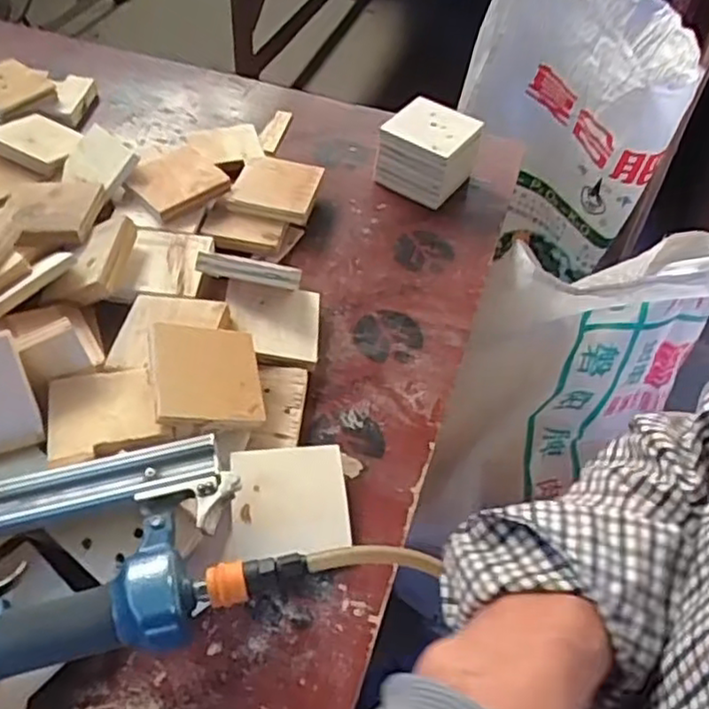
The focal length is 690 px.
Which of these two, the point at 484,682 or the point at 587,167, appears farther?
the point at 587,167

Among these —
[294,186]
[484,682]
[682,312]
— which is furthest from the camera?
[682,312]

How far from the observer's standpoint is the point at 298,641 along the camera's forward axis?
49.8 centimetres

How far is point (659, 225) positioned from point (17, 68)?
4.234 ft

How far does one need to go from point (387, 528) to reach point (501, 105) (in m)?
0.895

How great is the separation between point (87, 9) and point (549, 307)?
193.7cm

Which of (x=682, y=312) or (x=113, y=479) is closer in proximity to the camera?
(x=113, y=479)

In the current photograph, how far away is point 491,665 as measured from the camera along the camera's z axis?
0.262 metres

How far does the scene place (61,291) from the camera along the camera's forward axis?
0.623 m

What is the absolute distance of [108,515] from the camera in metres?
0.503

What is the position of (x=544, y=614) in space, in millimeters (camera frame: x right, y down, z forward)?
(80, 109, 289)

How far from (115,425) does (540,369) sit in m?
0.583

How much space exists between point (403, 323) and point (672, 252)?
1.615 feet

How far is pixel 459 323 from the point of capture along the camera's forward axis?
0.706 meters

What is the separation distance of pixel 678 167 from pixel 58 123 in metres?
1.192

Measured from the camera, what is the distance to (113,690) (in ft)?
1.541

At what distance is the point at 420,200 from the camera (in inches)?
32.08

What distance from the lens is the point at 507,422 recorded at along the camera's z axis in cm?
94.6

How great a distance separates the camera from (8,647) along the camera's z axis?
412 mm

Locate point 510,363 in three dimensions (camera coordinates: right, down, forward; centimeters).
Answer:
(20.8, 1.2, 92.4)

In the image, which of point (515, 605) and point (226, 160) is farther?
point (226, 160)

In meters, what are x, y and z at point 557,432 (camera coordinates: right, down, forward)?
(0.281, 0.107, 0.954)

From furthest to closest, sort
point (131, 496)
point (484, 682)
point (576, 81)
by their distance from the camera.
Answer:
point (576, 81) > point (131, 496) > point (484, 682)
